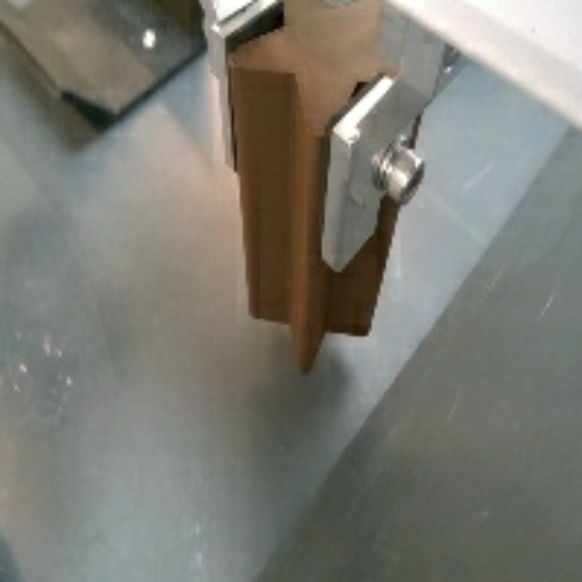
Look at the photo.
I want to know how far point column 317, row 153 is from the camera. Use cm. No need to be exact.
11 cm

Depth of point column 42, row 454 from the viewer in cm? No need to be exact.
20 cm

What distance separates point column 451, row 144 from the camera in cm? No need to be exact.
28 cm

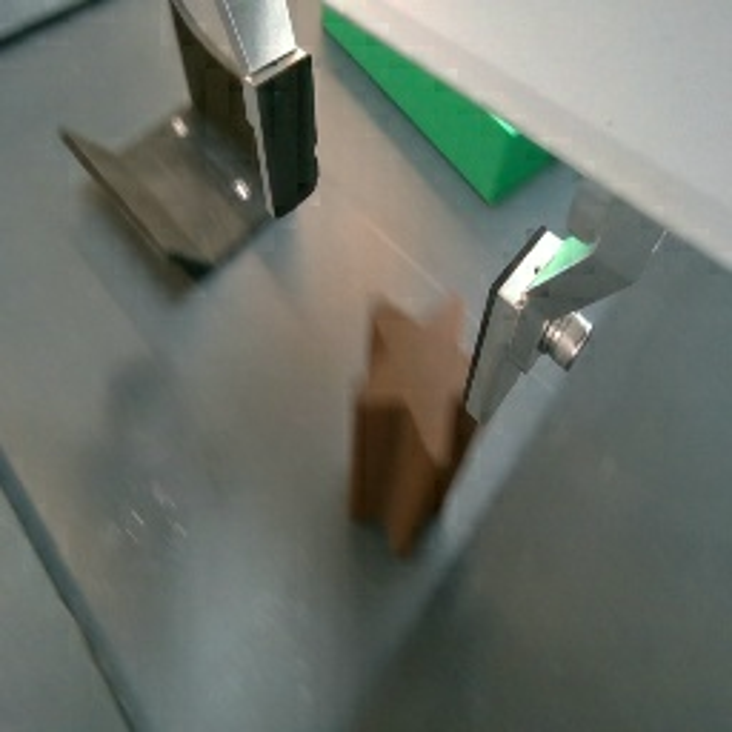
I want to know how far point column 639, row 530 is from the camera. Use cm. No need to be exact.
18 cm

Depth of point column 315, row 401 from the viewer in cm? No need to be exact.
27 cm

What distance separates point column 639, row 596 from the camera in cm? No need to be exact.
16 cm

